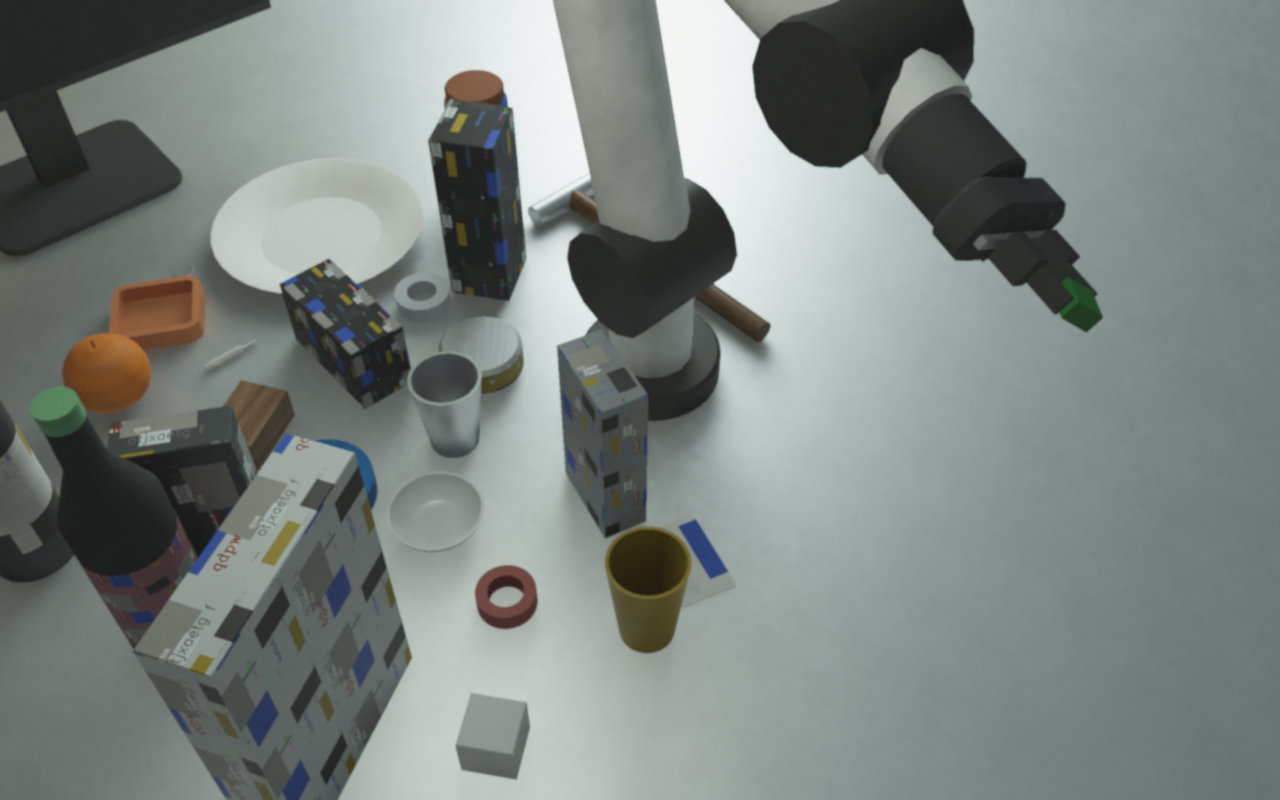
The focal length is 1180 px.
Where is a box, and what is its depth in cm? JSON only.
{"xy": [479, 198], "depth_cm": 118.7}
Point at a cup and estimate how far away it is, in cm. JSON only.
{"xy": [647, 574], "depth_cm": 100.2}
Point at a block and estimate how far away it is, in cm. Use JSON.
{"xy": [493, 736], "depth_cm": 90.4}
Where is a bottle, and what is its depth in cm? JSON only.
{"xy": [113, 517], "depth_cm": 84.2}
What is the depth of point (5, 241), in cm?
133.5
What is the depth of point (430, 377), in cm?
112.3
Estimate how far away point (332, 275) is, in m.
1.20
